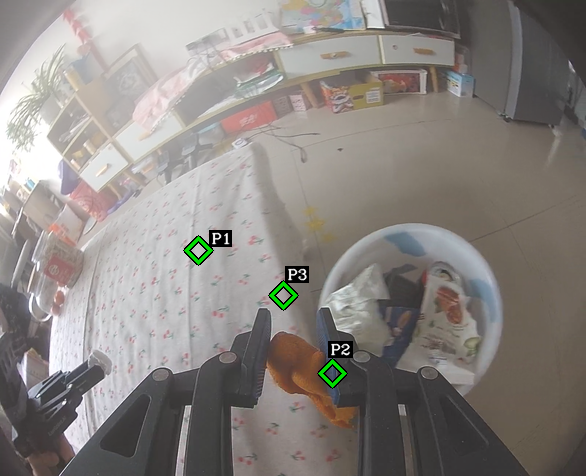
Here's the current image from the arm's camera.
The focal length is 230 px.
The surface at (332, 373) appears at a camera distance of seven centimetres.
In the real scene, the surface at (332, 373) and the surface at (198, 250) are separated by twenty-four centimetres, point to point.
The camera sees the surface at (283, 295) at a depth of twenty-one centimetres.
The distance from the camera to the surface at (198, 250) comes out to twenty-six centimetres.
